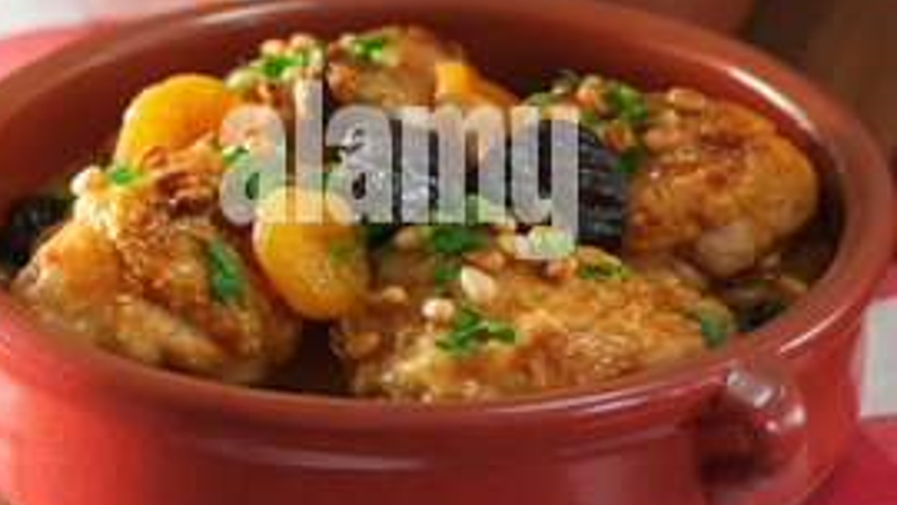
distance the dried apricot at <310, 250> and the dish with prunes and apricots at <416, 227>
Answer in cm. About 3.2 cm.
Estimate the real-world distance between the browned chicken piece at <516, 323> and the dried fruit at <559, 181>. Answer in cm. About 5.7 cm.
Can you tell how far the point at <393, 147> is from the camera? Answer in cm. About 85.6 cm.
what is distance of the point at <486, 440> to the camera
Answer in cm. About 76.6 cm.
